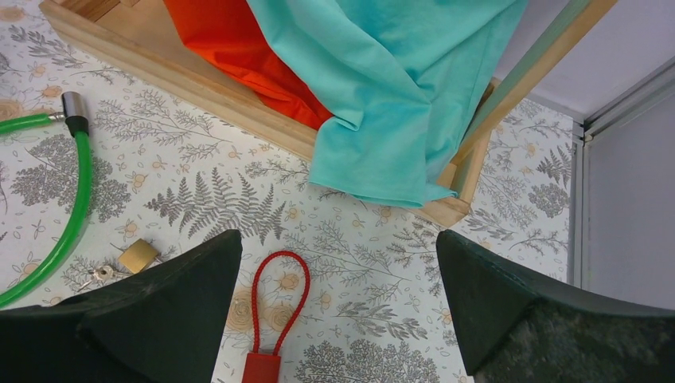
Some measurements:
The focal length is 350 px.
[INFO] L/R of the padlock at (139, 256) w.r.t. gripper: left
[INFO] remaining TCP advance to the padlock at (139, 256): 9.6 cm
